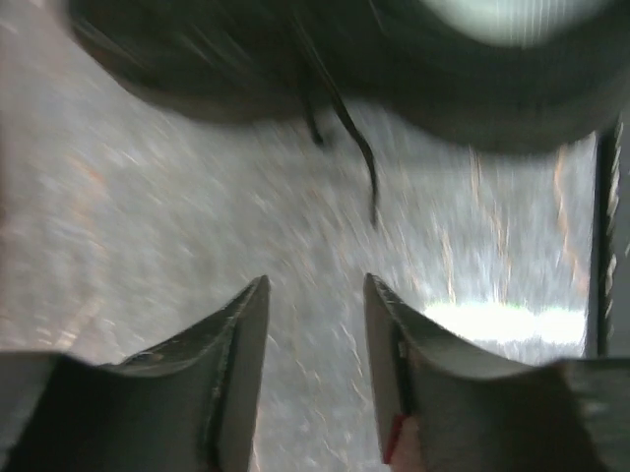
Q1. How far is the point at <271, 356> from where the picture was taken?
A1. Estimated at 0.232 metres.

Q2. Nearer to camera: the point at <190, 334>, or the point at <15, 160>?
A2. Looks like the point at <190, 334>.

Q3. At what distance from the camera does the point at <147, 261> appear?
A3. Estimated at 0.246 metres.

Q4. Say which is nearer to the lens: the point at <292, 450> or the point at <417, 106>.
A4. The point at <417, 106>, it seems.

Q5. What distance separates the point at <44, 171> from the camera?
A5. Around 0.259 metres.

